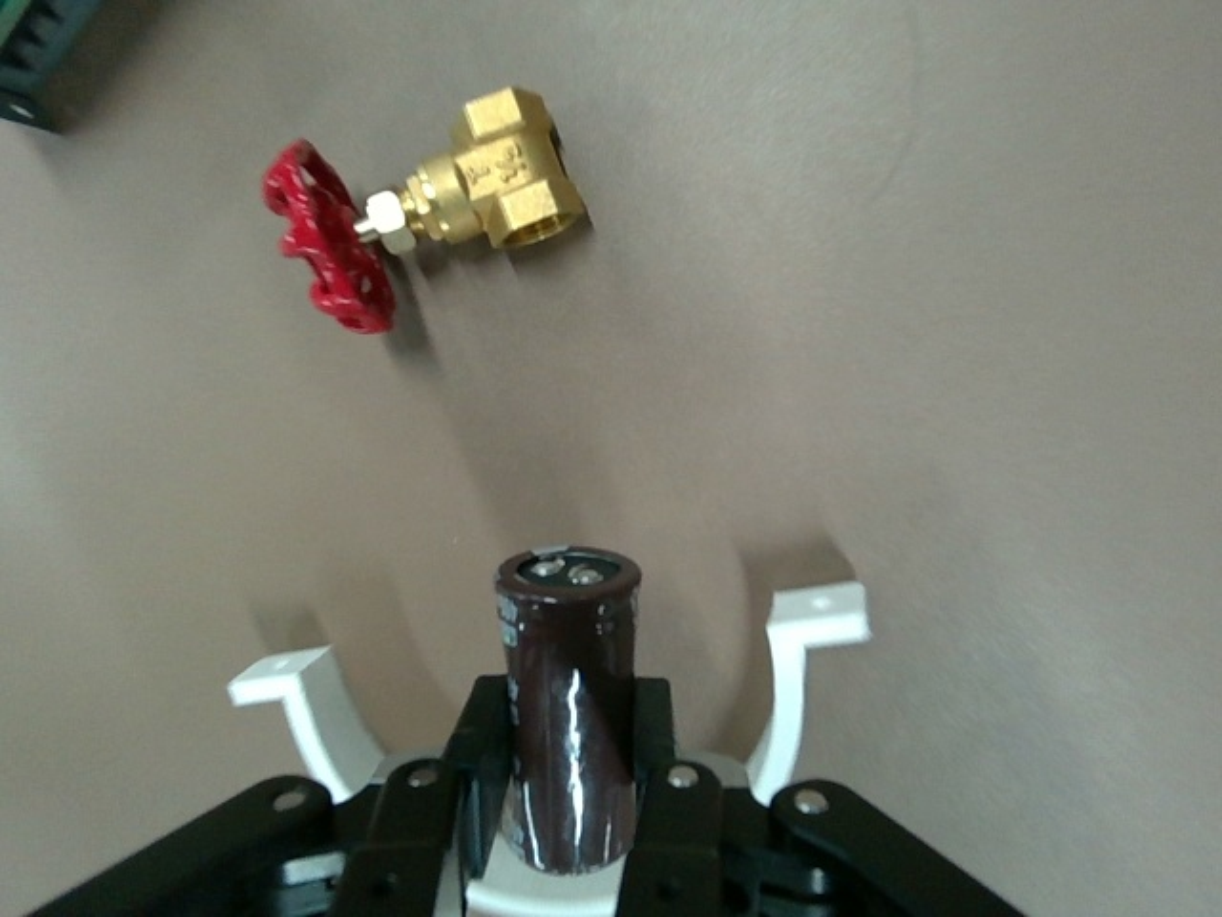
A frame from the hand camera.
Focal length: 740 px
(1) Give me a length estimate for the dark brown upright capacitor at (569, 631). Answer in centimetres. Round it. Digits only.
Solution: 7
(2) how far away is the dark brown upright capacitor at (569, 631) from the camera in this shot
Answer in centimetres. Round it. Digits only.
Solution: 14
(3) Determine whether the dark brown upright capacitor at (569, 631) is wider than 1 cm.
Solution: yes
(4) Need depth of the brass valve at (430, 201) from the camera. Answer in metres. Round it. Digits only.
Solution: 0.19
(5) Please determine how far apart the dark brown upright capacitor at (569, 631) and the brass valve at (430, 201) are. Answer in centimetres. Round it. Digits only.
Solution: 12
